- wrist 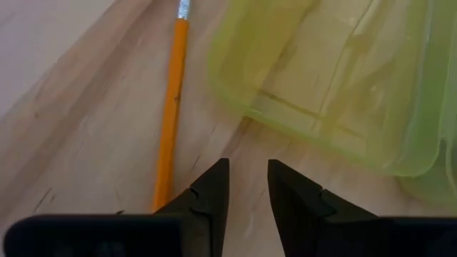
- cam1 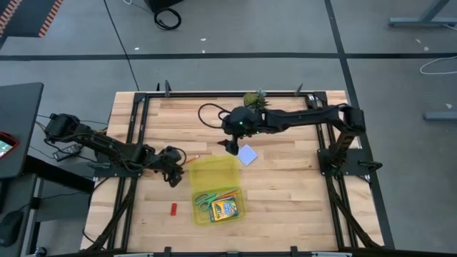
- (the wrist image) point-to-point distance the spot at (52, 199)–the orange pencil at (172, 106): 6.8 cm
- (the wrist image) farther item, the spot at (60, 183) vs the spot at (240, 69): The spot at (240, 69)
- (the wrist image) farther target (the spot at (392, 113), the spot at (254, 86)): The spot at (392, 113)
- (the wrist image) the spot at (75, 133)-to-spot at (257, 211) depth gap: 2.1 cm
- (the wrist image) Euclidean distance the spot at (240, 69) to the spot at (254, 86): 1.3 cm
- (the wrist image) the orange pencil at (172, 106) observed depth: 12.2 cm
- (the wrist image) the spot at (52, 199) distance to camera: 10.2 cm
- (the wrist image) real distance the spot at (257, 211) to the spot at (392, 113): 12.1 cm
